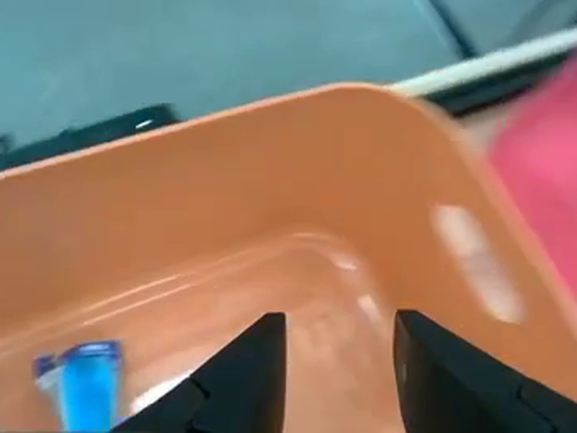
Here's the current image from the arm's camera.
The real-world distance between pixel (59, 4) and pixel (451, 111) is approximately 1351 millimetres.
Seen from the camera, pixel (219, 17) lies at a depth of 1514 millimetres.
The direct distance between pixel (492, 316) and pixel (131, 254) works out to 180 millimetres.
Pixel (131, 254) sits 269 millimetres from the camera.
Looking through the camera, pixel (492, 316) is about 248 millimetres away.
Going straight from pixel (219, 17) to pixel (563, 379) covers 1474 millimetres.
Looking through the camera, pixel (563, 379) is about 214 millimetres away.
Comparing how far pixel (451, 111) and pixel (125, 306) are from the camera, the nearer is pixel (125, 306).
